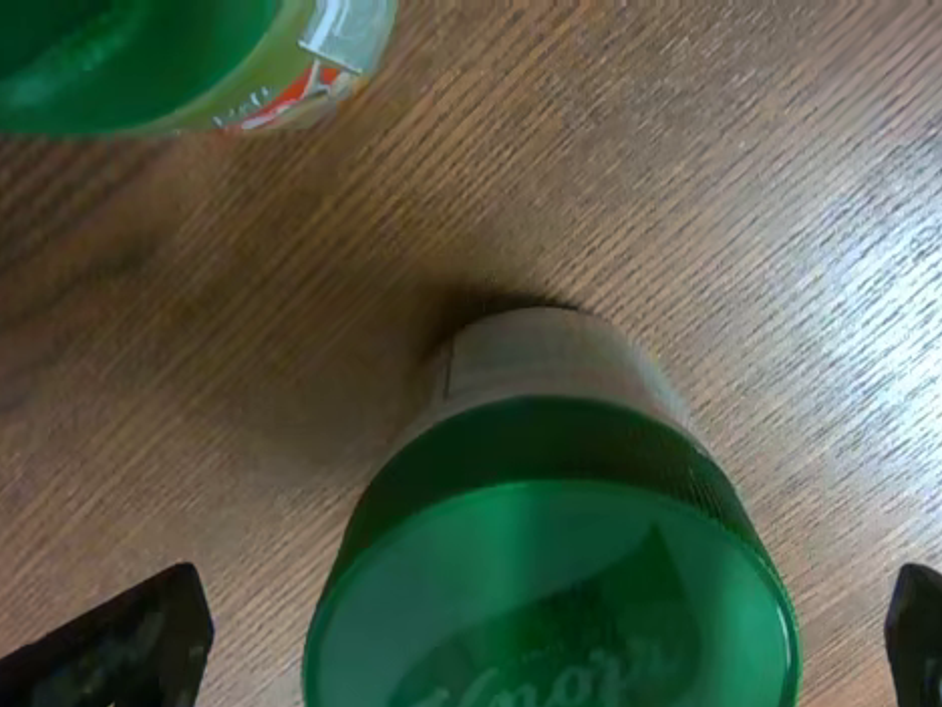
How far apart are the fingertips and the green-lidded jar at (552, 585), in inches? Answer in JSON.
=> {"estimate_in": 0.7}
